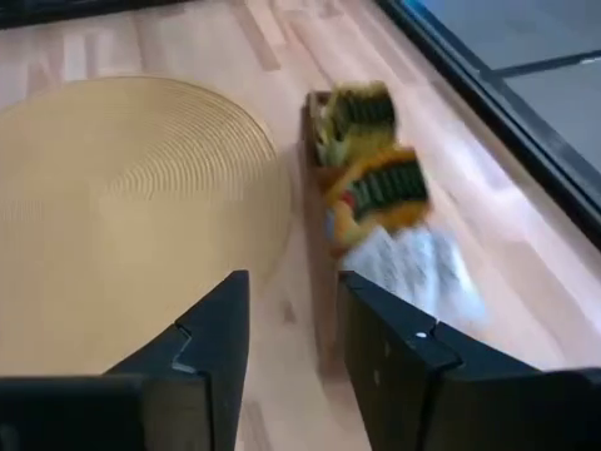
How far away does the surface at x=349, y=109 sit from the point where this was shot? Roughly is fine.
34 cm
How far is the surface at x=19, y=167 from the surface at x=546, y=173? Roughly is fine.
51 cm
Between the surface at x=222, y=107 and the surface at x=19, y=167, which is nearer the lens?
the surface at x=19, y=167
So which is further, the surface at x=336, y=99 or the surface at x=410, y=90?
the surface at x=410, y=90
